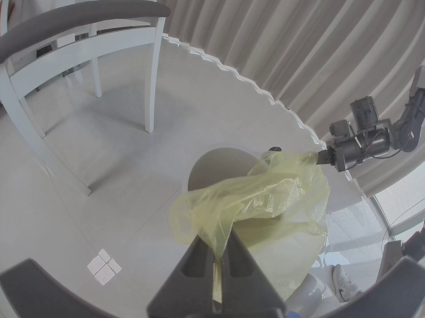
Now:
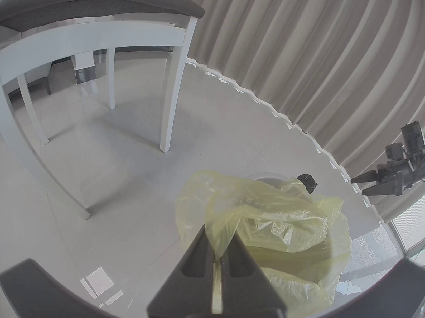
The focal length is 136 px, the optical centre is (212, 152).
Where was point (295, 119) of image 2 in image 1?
[277, 96]
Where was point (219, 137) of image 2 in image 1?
[200, 115]
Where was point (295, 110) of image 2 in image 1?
[277, 87]
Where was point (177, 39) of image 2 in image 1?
[149, 37]
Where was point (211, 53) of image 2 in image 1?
[193, 33]
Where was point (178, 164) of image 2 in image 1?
[162, 142]
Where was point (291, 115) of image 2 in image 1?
[274, 92]
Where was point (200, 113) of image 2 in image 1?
[182, 94]
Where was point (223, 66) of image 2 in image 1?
[206, 45]
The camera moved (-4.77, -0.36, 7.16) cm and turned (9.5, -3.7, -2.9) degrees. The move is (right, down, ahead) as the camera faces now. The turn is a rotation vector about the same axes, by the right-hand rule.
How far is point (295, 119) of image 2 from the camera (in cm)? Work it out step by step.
Same point in image 1: (277, 96)
Lens distortion: too large to triangulate
Depth by eye: about 109.0 cm
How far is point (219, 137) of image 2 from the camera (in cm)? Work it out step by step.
Same point in image 1: (200, 115)
Lens distortion: small
Without the rotation = (200, 115) rotated by (-9.5, 3.7, 2.9) degrees = (210, 138)
Parallax in x = 210 - 219 = -9 px, too small to triangulate
Depth by eye: about 66.2 cm
